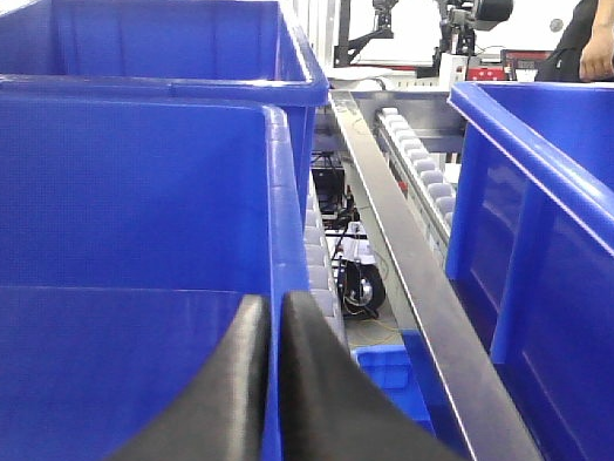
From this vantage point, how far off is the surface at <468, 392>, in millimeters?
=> It's roughly 352 millimeters from the lens.
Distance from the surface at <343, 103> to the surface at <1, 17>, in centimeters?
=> It's about 51.2 centimeters.
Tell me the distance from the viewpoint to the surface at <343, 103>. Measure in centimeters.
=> The depth is 93.8 centimeters.
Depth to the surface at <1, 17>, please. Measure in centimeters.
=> About 62.5 centimeters.
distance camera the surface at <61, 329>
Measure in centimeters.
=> About 40.8 centimeters.
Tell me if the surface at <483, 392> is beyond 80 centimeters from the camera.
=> no
